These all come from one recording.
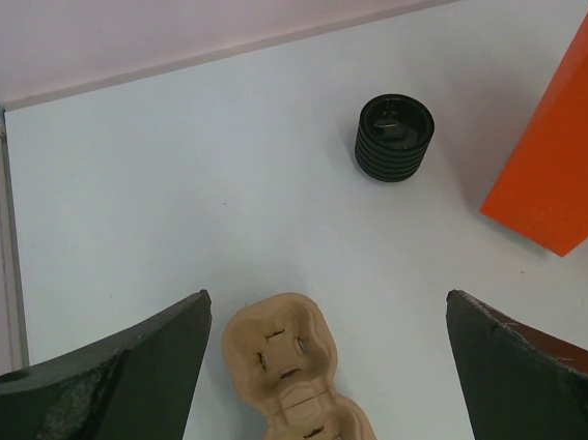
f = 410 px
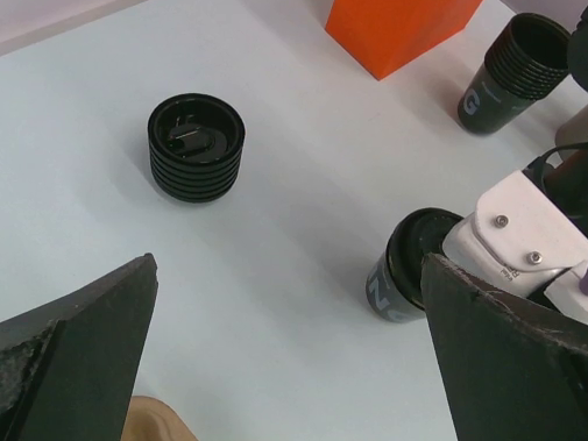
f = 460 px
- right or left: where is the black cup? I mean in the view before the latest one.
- Right
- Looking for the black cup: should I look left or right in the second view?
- Right
